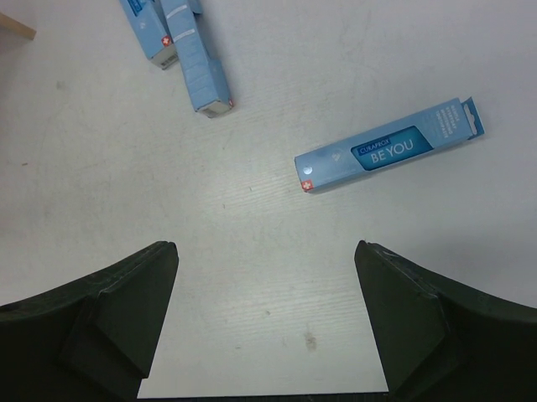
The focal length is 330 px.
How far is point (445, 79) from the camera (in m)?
0.320
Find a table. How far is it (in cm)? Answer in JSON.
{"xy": [252, 309], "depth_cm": 37.8}
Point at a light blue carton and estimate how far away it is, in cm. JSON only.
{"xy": [386, 155], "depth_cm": 31.4}
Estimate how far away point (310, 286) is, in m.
0.359
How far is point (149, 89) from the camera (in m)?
0.421
